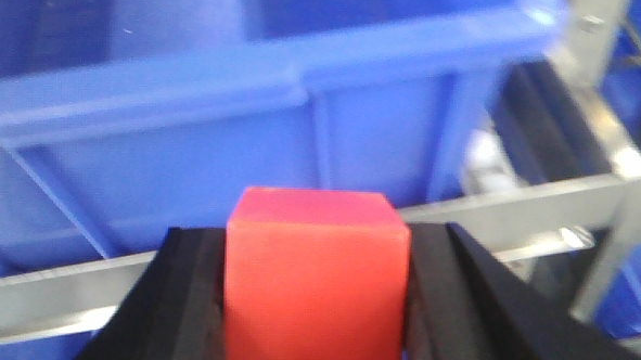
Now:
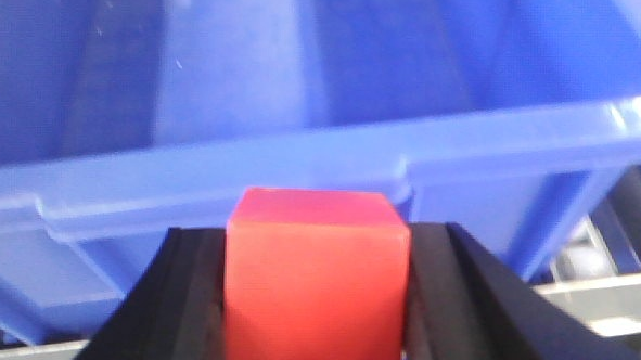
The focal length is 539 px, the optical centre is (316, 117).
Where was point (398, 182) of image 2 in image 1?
[292, 85]
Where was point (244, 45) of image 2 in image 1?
[190, 12]
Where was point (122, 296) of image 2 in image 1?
[72, 220]
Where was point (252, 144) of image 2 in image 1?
[169, 59]
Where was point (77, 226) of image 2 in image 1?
[19, 131]
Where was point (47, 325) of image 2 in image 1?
[7, 260]
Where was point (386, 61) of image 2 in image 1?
[322, 22]
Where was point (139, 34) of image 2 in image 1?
[89, 7]
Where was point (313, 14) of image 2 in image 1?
out of view
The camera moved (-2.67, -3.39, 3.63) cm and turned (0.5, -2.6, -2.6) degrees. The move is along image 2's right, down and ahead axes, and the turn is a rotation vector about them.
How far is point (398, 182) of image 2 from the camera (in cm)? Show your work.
Same point in image 1: (292, 85)
Lens distortion: small
Corrected for the turn = (292, 85) rotated by (-0.5, 2.6, 2.6) degrees = (318, 89)
Parallax in y = 89 - 182 = -93 px
Pixels from centre = 89 - 117 = -28 px
Depth = (focal length * move down - pixels from centre * move ahead) / parallax = (539 * (-3.39) - (-28) * 3.63) / (-93) = (-1827.21 - (-101.64)) / (-93) = -1725.57 / (-93) = 18.6 cm
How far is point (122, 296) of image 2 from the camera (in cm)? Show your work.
Same point in image 1: (72, 220)
Lens distortion: small
Corrected for the turn = (72, 220) rotated by (-0.5, 2.6, 2.6) degrees = (96, 212)
Parallax in y = 212 - 296 = -84 px
Pixels from centre = 212 - 117 = 95 px
Depth = (focal length * move down - pixels from centre * move ahead) / parallax = (539 * (-3.39) - 95 * 3.63) / (-84) = (-1827.21 - 344.85) / (-84) = -2172.06 / (-84) = 25.9 cm
